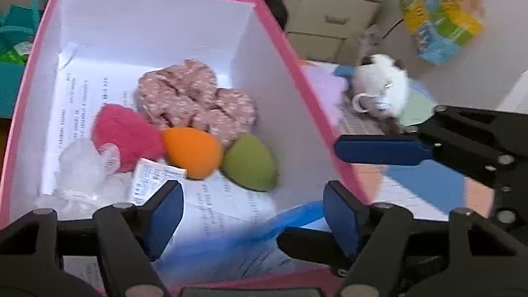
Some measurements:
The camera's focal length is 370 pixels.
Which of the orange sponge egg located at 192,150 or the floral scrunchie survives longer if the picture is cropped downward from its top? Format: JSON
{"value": "the orange sponge egg"}
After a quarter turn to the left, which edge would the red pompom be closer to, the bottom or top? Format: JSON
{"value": "bottom"}
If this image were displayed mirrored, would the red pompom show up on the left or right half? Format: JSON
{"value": "right"}
